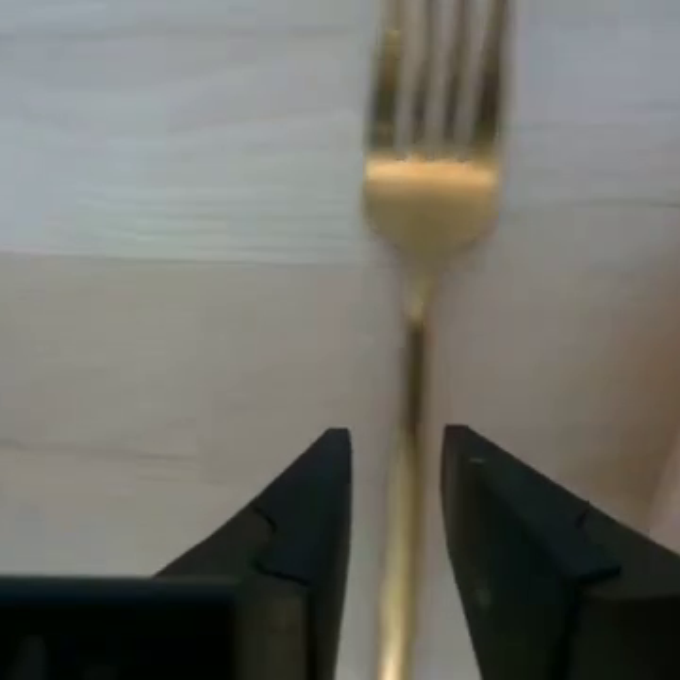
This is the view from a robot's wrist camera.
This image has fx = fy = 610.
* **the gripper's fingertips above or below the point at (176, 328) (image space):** Below.
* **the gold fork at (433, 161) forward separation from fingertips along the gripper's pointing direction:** 2.4 centimetres.
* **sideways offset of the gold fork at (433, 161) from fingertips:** Right by 1.1 centimetres.
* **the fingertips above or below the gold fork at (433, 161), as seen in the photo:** Below.
